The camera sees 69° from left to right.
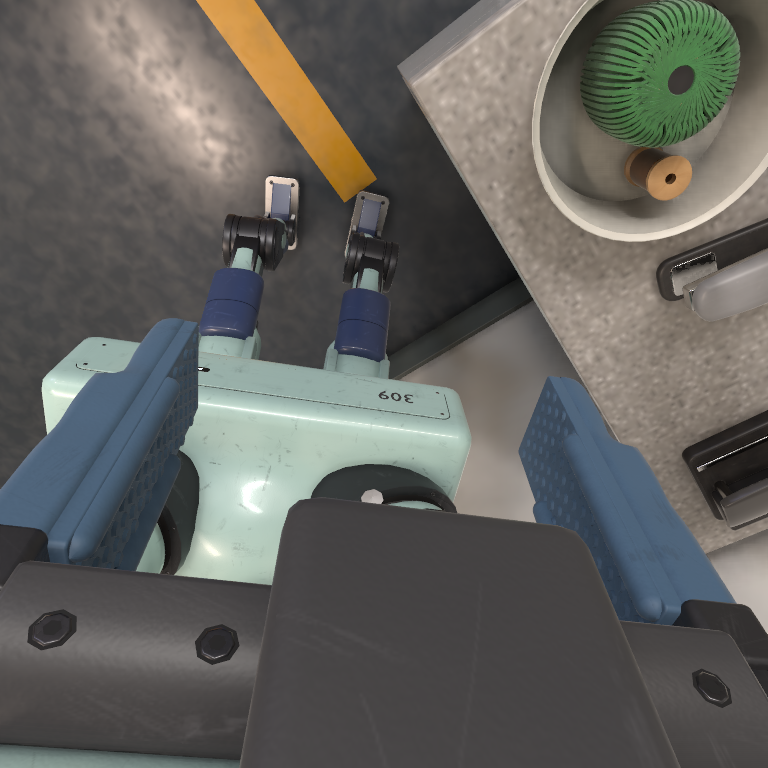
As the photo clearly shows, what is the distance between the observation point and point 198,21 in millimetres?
1078

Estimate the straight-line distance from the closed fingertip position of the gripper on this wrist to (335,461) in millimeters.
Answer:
359

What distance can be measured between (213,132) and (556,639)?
1319 millimetres

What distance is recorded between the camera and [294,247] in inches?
51.00

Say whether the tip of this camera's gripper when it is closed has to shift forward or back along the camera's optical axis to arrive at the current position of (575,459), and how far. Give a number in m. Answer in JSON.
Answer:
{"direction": "back", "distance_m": 0.031}

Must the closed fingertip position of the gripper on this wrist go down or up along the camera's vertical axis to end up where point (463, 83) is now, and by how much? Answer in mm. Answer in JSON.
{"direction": "up", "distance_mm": 202}

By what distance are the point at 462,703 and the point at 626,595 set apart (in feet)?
0.254

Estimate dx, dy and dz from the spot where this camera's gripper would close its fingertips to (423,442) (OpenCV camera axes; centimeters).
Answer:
(3.9, 5.0, 34.4)

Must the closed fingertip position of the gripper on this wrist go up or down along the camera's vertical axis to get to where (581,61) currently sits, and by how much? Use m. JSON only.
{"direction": "up", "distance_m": 0.213}

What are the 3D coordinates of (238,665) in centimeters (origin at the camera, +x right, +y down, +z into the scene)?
(-1.6, 3.1, 6.2)

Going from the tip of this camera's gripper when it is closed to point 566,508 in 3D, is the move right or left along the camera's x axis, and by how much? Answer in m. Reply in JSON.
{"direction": "right", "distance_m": 0.047}

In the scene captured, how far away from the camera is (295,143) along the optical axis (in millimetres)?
1198

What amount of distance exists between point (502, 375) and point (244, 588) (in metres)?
1.097

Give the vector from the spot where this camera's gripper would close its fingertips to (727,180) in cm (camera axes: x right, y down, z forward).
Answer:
(23.3, -13.8, 21.5)

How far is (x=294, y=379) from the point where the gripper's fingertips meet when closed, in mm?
381

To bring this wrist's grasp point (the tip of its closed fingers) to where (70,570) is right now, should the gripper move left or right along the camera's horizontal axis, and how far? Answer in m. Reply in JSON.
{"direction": "left", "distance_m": 0.034}

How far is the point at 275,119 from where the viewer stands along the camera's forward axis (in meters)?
1.172

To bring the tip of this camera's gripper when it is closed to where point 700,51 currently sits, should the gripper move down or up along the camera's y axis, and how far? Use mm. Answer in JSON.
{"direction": "up", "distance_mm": 180}

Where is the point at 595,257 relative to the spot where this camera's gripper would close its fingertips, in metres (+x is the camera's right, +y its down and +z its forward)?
(0.170, -0.101, 0.281)

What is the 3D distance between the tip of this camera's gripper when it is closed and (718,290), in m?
0.342
